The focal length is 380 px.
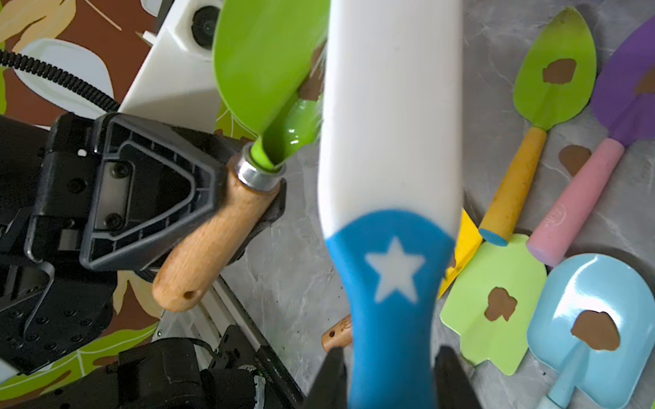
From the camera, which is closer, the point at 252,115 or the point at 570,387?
the point at 252,115

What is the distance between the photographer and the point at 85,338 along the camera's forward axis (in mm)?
279

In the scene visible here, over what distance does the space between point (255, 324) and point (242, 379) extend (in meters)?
0.077

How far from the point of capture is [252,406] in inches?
18.47

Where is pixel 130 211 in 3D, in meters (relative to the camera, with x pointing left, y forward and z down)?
(0.086, 0.187, 0.001)

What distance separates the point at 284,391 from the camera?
0.467 metres

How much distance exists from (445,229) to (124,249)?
0.474 feet

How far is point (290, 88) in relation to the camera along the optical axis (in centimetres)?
12.8

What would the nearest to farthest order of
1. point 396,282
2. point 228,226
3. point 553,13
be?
1. point 396,282
2. point 228,226
3. point 553,13

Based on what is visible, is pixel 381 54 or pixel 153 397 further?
pixel 153 397

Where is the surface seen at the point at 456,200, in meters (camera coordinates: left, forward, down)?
(-0.031, 0.086, -0.001)

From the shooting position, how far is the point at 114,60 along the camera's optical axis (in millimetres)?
563

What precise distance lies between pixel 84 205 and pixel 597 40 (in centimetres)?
38.8

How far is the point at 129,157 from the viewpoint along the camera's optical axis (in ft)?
0.612

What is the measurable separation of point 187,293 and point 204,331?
1.544 ft

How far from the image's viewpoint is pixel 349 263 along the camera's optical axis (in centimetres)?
8.2

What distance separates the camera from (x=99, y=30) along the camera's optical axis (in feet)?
1.774

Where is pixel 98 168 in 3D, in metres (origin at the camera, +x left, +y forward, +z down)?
(0.105, 0.196, -0.018)

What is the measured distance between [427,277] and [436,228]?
10 millimetres

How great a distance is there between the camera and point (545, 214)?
0.295 metres

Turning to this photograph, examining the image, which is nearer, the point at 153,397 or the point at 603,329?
the point at 603,329

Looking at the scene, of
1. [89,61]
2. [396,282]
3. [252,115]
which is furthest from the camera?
[89,61]

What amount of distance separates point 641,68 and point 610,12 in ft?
0.221
